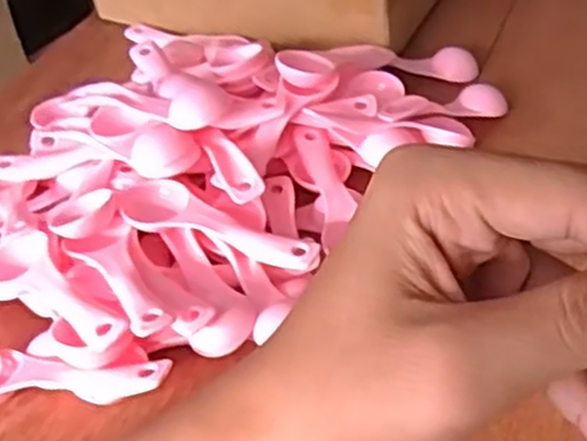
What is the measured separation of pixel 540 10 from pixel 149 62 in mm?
322

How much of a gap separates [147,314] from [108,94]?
0.186m

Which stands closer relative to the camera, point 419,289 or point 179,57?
point 419,289

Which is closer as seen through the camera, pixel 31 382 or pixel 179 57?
pixel 31 382

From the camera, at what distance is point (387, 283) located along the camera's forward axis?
0.179 meters

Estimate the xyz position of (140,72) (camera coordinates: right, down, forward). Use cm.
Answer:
(-10.3, -10.2, 59.9)

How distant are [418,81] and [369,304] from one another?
439mm

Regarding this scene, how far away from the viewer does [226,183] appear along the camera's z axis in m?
0.469

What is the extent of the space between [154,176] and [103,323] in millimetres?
119

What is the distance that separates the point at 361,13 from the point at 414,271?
1.450ft

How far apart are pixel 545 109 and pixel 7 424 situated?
1.282ft

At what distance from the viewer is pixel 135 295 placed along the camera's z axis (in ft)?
1.332

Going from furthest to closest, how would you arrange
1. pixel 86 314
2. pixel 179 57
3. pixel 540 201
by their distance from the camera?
pixel 179 57 → pixel 86 314 → pixel 540 201

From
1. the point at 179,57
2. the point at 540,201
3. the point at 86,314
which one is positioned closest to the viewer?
the point at 540,201

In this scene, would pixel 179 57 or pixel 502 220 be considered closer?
pixel 502 220

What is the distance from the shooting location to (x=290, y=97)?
511 mm

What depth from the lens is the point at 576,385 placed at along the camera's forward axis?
0.193 metres

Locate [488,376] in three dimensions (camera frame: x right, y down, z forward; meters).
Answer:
(0.040, 0.032, 0.161)

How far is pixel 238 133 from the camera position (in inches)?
19.95

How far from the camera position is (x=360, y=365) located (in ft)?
0.571

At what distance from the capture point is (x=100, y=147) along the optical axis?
20.18 inches

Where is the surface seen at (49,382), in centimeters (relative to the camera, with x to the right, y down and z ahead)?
(-11.7, 8.0, 41.7)

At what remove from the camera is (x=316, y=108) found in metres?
0.499
